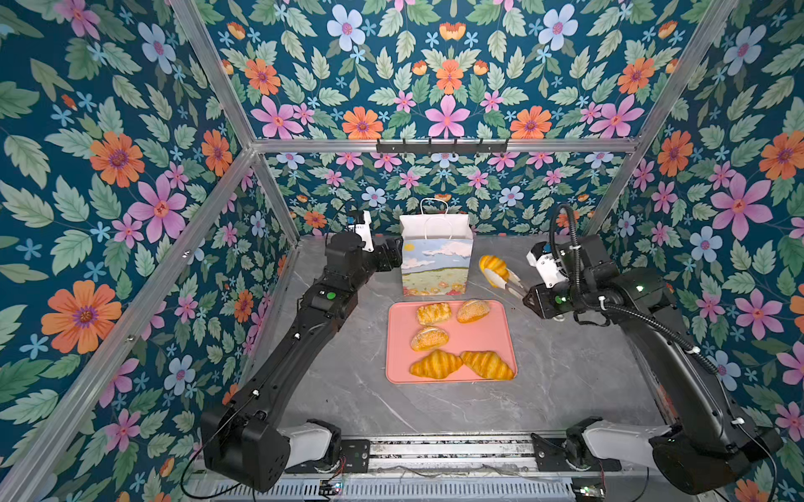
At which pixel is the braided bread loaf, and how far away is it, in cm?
(428, 314), 96.3 cm
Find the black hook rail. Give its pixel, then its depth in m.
(430, 147), 0.922 m
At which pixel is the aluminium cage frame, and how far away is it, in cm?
(88, 387), 48.5 cm
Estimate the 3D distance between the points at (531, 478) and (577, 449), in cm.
15.0
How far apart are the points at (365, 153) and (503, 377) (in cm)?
79.4
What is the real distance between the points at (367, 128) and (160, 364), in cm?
78.8
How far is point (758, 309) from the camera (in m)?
0.636
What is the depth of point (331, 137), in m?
0.942
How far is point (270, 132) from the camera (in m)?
0.927
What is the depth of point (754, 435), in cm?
37.5
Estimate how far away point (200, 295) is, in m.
0.782
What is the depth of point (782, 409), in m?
0.592
